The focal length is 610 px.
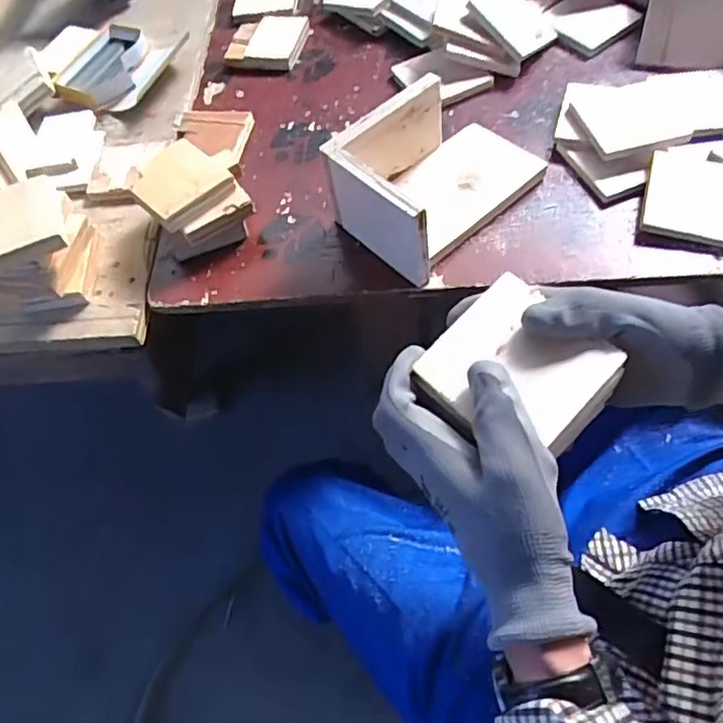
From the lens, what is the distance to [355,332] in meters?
1.182

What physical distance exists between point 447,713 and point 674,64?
2.303 ft

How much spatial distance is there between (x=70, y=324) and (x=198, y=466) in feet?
3.186

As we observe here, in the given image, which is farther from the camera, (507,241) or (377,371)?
(377,371)

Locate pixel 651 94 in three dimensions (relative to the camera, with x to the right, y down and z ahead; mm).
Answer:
(320, -294, 675)

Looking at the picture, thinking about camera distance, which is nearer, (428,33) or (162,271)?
(162,271)

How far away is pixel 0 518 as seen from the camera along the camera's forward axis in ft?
4.499

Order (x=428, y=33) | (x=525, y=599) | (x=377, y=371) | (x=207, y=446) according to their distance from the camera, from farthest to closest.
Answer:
(x=207, y=446)
(x=377, y=371)
(x=428, y=33)
(x=525, y=599)

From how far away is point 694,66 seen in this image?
2.237 ft

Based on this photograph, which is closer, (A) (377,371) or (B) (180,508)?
(A) (377,371)

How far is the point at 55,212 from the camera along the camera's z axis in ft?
1.943

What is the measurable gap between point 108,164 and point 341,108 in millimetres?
278

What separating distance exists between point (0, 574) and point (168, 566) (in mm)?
365

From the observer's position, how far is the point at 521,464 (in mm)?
314

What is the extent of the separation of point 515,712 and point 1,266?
0.551 metres

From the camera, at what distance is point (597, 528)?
539mm

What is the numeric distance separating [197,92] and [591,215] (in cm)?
50.6

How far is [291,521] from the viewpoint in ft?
2.067

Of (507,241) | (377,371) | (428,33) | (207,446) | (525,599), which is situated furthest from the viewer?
(207,446)

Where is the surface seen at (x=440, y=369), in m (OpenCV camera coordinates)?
(0.047, 0.005, 0.369)

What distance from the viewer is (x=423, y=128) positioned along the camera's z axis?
2.031ft

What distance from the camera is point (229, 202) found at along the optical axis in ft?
1.979

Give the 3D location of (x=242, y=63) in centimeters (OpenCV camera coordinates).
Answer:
(-15.2, -38.1, 78.4)
